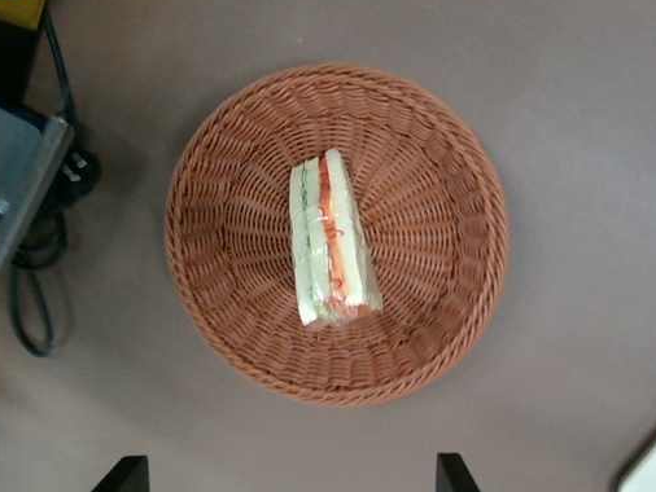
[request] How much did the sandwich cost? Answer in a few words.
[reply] Can't tell from the photo.
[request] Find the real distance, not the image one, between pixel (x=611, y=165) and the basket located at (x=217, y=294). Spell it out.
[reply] Thirty-seven centimetres.
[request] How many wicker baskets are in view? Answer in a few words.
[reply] Just one.
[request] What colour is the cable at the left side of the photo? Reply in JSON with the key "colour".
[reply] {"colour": "black"}
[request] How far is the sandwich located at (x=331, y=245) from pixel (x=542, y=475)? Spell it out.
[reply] Thirty-four centimetres.
